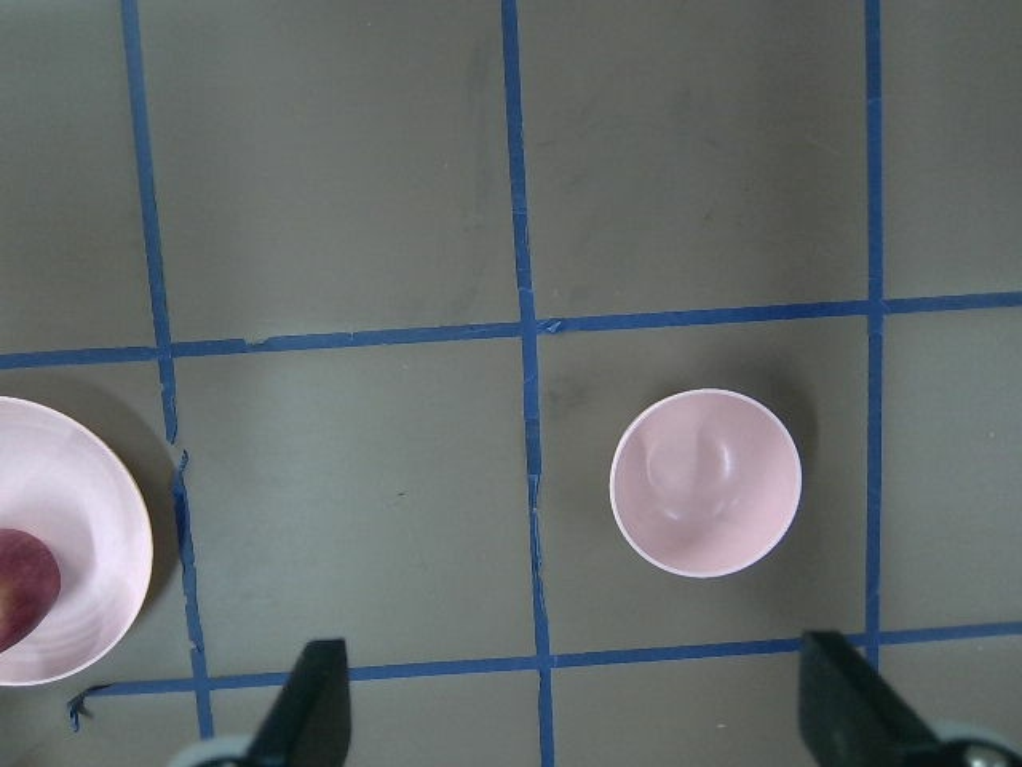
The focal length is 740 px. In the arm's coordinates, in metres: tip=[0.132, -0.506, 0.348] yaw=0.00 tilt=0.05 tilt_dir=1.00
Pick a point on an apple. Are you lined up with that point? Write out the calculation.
Apple: at (29, 574)
Going straight down, the gripper lands at: (522, 440)
Error right in the picture: about -0.317 m
Error up in the picture: about -0.074 m
Picture right, in the arm's axes = (cos(yaw), sin(yaw)) = (cos(0.00), sin(0.00)) = (1.000, 0.000)
Picture up, in the arm's axes = (-sin(yaw), cos(yaw)) = (0.000, 1.000)
Move = error right * picture right + error up * picture up = -0.317 * (1.000, 0.000) + (-0.074) * (0.000, 1.000) = (-0.317, -0.074) m
New position = tip + move = (0.132, -0.506) + (-0.317, -0.074) = (-0.185, -0.580) m
Length of the move = sqrt((-0.317)^2 + (-0.074)^2) = 0.326 m
Lined up (within 0.02 m)? 0.326 >= 0.02, so no
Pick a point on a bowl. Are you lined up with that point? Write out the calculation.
Bowl: at (708, 467)
Going straight down, the gripper lands at: (522, 440)
Error right in the picture: about 0.128 m
Error up in the picture: about -0.021 m
Picture right, in the arm's axes = (cos(yaw), sin(yaw)) = (cos(0.00), sin(0.00)) = (1.000, 0.000)
Picture up, in the arm's axes = (-sin(yaw), cos(yaw)) = (0.000, 1.000)
Move = error right * picture right + error up * picture up = 0.128 * (1.000, 0.000) + (-0.021) * (0.000, 1.000) = (0.128, -0.021) m
New position = tip + move = (0.132, -0.506) + (0.128, -0.021) = (0.260, -0.527) m
Length of the move = sqrt(0.128^2 + (-0.021)^2) = 0.130 m
Lined up (within 0.02 m)? 0.130 >= 0.02, so no
